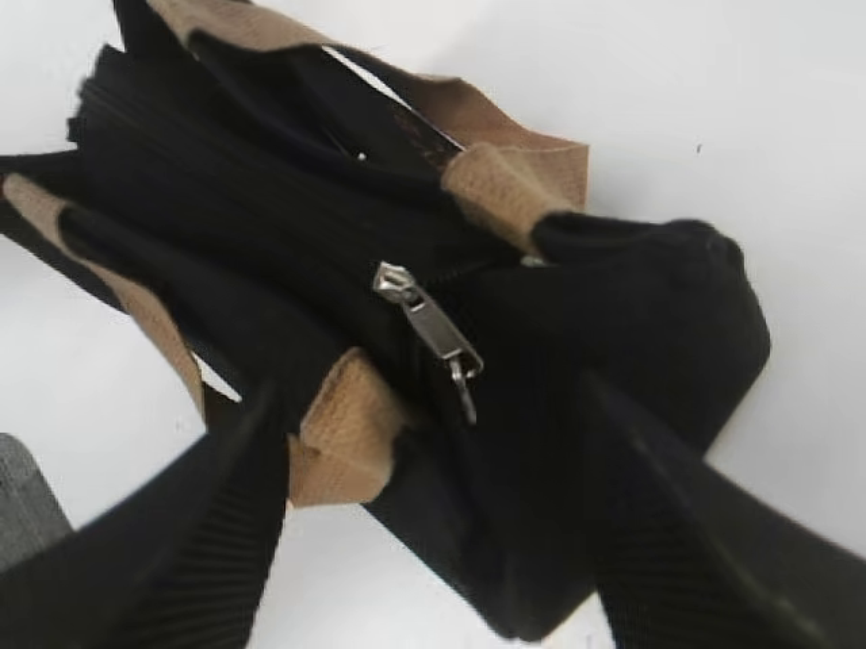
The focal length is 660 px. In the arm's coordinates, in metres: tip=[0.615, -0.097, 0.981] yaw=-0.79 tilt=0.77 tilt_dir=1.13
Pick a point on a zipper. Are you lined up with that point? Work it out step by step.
Zipper: pixel (432, 330)
Going straight down, the gripper lands at: (560, 471)
Gap right in the picture ≈ -0.020 m
Gap up in the picture ≈ 0.037 m
Picture right, in the arm's axes = (cos(yaw), sin(yaw)) = (cos(-0.79), sin(-0.79)) = (0.704, -0.710)
Picture up, in the arm's axes = (-sin(yaw), cos(yaw)) = (0.710, 0.704)
Move = gap right * picture right + gap up * picture up = -0.020 * (0.704, -0.710) + 0.037 * (0.710, 0.704) = (0.012, 0.040) m
Goal = tip + move = (0.615, -0.097) + (0.012, 0.040) = (0.627, -0.057) m
Length of the move = sqrt(0.012^2 + 0.040^2) = 0.042 m
Lined up (within 0.02 m)? 0.042 >= 0.02, so no
